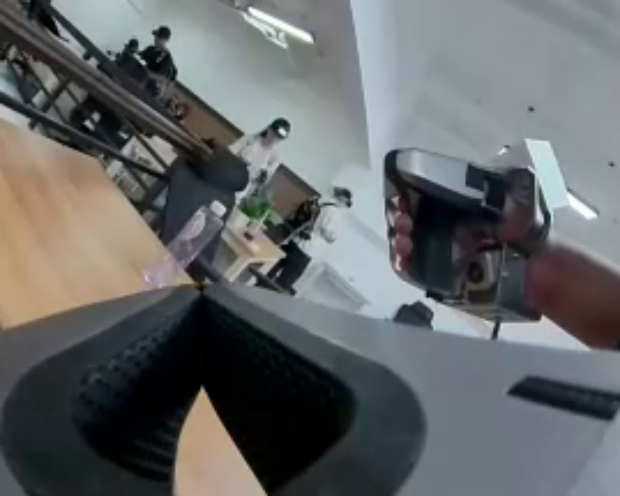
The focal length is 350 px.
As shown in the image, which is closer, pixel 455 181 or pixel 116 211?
pixel 455 181

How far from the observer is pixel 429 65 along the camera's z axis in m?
3.558

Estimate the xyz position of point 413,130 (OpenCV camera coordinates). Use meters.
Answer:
(1.422, -1.459, 4.550)

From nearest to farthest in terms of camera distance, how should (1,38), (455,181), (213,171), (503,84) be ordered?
(455,181)
(1,38)
(213,171)
(503,84)

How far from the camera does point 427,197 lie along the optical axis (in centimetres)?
28.7

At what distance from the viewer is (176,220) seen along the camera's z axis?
4.456 feet

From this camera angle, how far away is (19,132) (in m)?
0.638

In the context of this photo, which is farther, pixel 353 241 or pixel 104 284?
pixel 353 241

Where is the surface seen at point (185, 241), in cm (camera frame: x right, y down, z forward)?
(-25.0, -0.5, 69.8)

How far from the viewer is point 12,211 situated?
0.459 meters

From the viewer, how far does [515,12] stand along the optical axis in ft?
7.565

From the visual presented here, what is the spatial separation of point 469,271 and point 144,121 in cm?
120.9

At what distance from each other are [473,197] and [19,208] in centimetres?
66.0

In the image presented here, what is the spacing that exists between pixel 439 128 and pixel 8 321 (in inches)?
193.77

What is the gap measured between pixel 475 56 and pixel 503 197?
139.76 inches

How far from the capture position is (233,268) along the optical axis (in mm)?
1853

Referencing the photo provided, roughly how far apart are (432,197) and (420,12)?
297.3 cm

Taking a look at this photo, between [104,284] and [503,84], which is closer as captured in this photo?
[104,284]

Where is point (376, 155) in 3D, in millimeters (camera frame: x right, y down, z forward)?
(820, -1047, 4167)

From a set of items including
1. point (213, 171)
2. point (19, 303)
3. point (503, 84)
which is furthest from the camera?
point (503, 84)

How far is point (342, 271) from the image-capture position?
454.9 centimetres

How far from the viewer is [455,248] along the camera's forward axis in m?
0.312

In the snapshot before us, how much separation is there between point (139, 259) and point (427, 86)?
161.65 inches
